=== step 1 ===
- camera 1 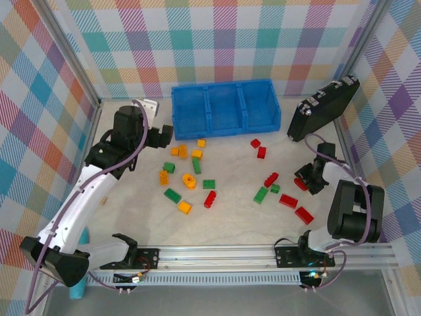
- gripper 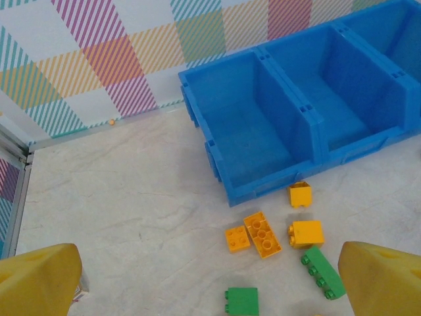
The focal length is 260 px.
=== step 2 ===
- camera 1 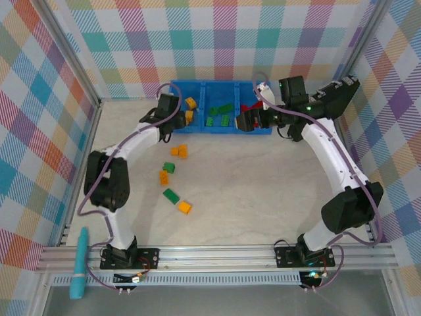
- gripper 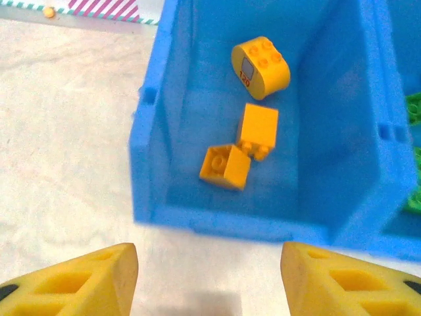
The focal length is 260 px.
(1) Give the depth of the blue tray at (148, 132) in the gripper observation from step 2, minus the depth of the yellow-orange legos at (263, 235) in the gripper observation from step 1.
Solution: -10 inches
